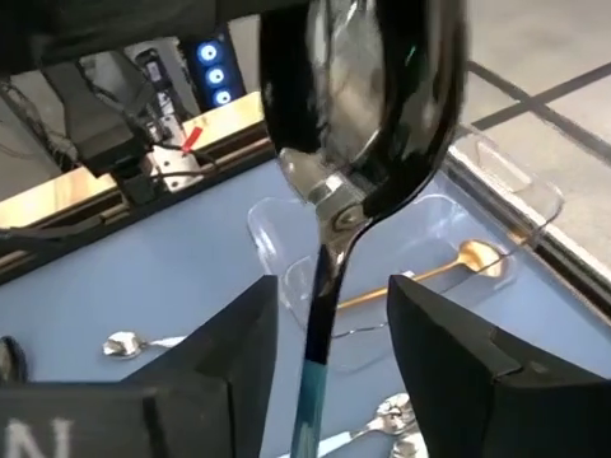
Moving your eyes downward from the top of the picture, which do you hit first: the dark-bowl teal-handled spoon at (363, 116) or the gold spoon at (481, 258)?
the dark-bowl teal-handled spoon

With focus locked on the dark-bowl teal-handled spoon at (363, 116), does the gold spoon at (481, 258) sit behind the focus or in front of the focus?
behind the focus

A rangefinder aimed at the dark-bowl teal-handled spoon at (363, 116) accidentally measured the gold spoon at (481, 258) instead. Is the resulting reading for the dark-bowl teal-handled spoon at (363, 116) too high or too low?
too high

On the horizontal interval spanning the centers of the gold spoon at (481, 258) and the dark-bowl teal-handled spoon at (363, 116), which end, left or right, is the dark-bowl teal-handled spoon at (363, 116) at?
left

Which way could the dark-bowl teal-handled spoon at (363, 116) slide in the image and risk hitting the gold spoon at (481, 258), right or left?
right

